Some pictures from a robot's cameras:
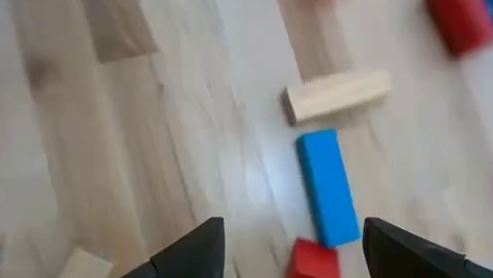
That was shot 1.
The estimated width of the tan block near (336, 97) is 0.027 meters.
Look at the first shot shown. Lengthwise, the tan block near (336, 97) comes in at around 0.078 meters.
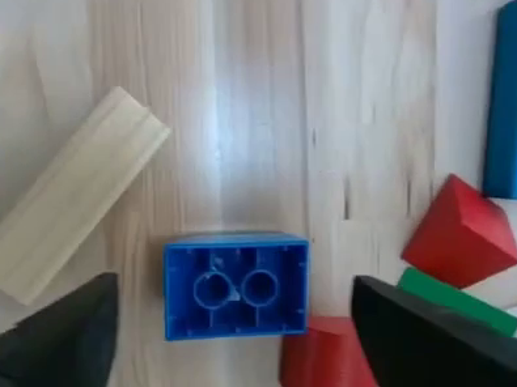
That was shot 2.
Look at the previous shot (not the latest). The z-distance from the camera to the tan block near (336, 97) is 0.226 meters.
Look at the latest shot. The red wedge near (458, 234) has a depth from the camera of 0.155 meters.
